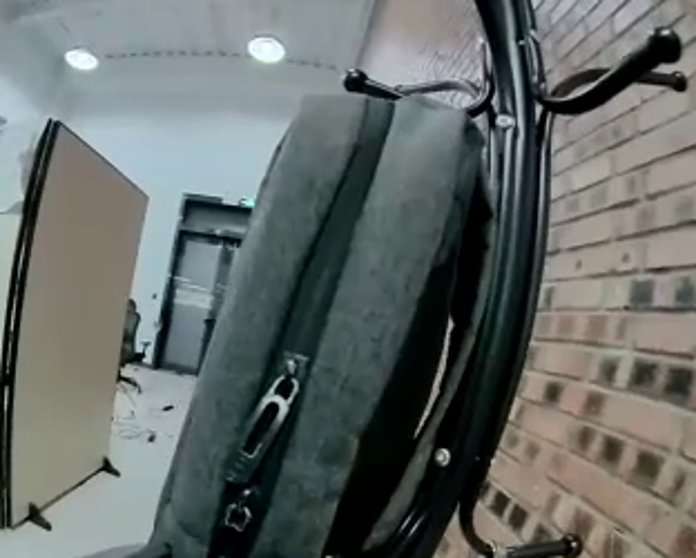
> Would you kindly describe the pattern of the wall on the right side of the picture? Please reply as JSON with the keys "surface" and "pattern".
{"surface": "wall", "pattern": "rows of bricks with light joints"}
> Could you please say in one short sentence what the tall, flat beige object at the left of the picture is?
It is a freestanding partition panel with a dark edge.
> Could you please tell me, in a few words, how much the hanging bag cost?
Can't tell from the photo.
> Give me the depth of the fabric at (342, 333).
10.8cm
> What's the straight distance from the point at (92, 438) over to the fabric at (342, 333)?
207.1cm
